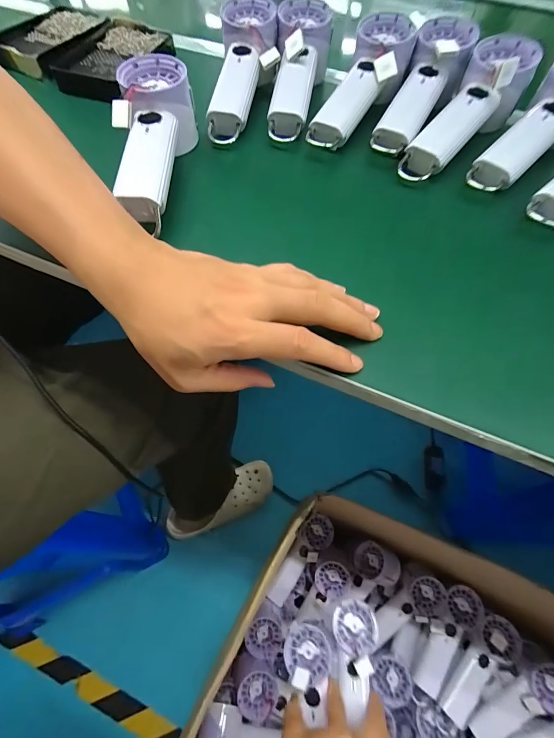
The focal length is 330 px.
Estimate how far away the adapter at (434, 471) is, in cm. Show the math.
Endpoints: (433, 444), (435, 493)
Real span ≈ 13.7 cm
Span in the image = √((435 - 433)² + (493 - 444)²) = 49 px
Depth = focal length × real span / span in the image = 330 × 13.7 / 49 = 92.3 cm
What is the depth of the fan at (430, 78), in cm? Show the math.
Endpoints: (456, 17), (393, 156)
Real span ≈ 15.9 cm
Span in the image = √((456 - 393)² + (156 - 17)²) = 153 px
Depth = focal length × real span / span in the image = 330 × 15.9 / 153 = 34.3 cm
